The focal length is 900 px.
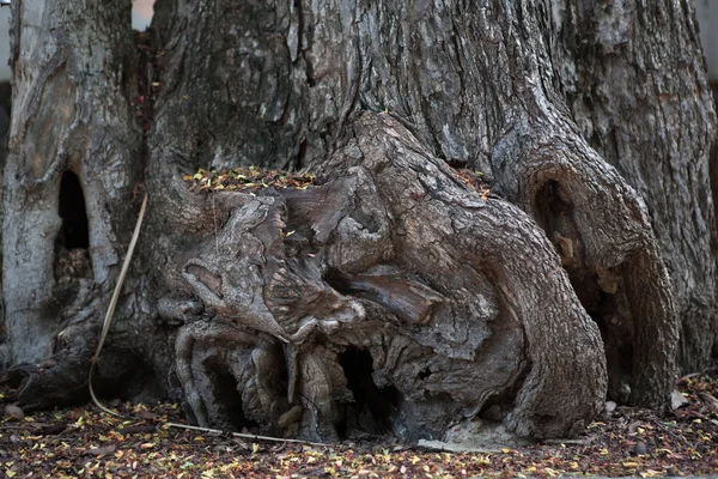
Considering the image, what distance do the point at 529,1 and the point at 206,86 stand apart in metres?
1.52

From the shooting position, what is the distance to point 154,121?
431 cm

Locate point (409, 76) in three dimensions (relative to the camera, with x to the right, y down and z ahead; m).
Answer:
(0.21, -0.69, 3.78)

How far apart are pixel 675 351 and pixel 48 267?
117 inches

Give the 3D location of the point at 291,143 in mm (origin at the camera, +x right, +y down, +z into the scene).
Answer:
(-299, -426, 3971)

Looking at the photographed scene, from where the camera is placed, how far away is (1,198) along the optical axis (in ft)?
14.9

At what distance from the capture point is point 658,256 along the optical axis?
387 centimetres

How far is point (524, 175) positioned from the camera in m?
3.65

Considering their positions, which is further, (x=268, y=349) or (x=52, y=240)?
(x=52, y=240)

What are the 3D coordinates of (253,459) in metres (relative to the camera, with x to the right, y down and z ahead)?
(-0.41, 0.84, 3.44)

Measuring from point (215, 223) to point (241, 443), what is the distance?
3.04ft

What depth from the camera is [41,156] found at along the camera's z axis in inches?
170

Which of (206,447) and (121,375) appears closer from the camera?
(206,447)

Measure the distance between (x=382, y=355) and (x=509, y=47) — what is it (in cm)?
140

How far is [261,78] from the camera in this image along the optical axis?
4102mm

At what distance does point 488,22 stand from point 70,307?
7.78ft

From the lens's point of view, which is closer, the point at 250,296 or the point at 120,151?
the point at 250,296

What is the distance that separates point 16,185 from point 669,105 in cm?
319

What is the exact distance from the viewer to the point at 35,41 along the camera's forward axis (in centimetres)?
430

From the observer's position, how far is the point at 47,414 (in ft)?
13.5

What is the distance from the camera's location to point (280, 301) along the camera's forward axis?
345 cm
